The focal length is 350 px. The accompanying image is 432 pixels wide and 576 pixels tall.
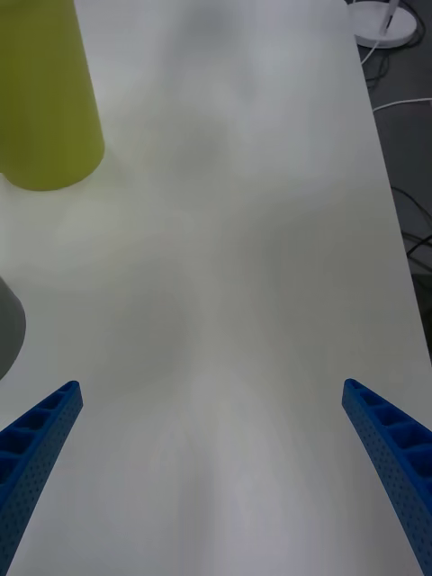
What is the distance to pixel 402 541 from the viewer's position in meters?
0.299

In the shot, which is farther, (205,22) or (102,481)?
(205,22)

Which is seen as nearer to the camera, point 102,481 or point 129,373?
point 102,481

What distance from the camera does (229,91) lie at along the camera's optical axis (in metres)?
0.617

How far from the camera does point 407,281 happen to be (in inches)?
16.66

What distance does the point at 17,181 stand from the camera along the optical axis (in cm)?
49.8

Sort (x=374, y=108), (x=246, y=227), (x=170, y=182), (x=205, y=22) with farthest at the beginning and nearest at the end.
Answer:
1. (x=374, y=108)
2. (x=205, y=22)
3. (x=170, y=182)
4. (x=246, y=227)

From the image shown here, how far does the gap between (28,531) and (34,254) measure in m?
0.303

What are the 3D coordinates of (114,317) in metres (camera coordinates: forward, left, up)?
(0.404, 0.114, -0.031)

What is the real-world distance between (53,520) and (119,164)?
0.451 meters

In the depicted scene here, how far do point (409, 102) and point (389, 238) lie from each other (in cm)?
189.1

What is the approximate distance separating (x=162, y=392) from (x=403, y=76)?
93.23 inches

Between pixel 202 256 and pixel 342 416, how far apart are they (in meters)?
0.239

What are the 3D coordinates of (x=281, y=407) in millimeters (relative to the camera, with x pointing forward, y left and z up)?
(352, -66, -117)

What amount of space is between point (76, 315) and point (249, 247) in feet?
0.733

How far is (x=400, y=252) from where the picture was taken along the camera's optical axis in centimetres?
44.4

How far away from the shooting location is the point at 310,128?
56.3 centimetres

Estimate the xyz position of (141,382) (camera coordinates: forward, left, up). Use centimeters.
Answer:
(36.6, 7.6, -9.6)

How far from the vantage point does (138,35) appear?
0.720 m

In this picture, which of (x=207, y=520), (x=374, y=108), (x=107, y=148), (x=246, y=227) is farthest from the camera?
(x=374, y=108)

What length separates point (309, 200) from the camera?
488 mm

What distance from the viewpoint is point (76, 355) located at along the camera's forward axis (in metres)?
0.383

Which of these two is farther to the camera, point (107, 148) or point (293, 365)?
point (107, 148)
